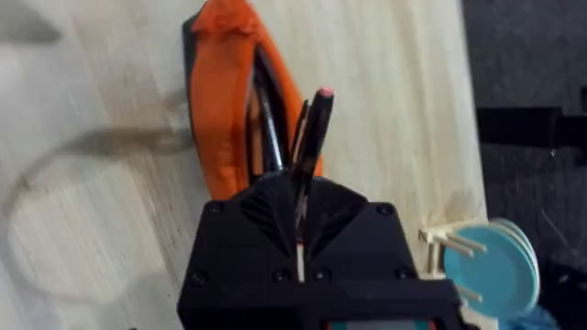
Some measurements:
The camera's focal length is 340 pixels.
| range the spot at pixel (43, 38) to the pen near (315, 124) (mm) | 237 |
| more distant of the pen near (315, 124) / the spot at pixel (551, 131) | spot at pixel (551, 131) |
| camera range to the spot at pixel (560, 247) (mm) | 2185 |
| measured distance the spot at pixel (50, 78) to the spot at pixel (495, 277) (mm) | 520 |
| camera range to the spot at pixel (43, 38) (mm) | 265 |
